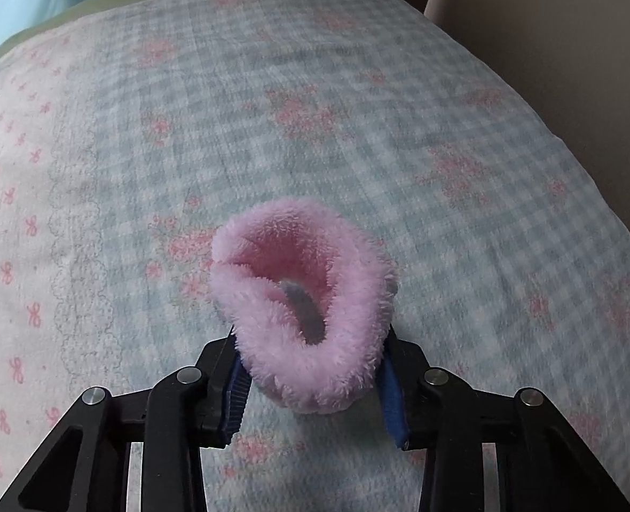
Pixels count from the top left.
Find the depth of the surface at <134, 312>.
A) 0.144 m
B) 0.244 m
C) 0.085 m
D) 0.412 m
A) 0.144 m

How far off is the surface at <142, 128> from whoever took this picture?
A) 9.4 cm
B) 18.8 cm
B) 18.8 cm

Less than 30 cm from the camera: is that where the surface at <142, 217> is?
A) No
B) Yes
B) Yes

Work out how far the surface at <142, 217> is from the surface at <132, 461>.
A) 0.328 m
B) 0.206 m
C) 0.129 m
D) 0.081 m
C) 0.129 m

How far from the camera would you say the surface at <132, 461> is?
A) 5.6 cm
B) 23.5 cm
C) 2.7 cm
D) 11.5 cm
D) 11.5 cm

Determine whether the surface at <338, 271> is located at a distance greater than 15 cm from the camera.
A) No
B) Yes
A) No

